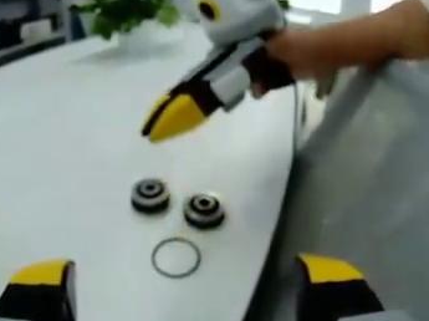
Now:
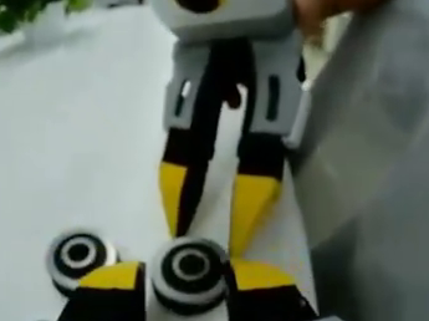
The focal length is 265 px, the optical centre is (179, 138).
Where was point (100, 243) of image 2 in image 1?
[162, 185]
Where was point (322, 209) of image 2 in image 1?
[303, 203]
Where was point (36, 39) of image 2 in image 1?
[130, 47]
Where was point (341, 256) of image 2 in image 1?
[302, 233]
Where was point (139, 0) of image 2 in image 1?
hidden
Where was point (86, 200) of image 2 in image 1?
[158, 168]
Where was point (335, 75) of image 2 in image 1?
[335, 114]
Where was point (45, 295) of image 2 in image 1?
[123, 209]
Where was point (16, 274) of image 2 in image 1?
[108, 197]
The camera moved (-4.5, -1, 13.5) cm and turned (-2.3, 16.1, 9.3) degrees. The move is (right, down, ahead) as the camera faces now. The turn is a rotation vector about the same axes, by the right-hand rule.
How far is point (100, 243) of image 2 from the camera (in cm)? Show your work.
In image 1: (162, 185)
Lens distortion: too large to triangulate
Depth ~ 13.6 cm
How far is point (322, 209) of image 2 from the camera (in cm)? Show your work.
In image 1: (303, 203)
Lens distortion: too large to triangulate
Depth ~ 19.2 cm
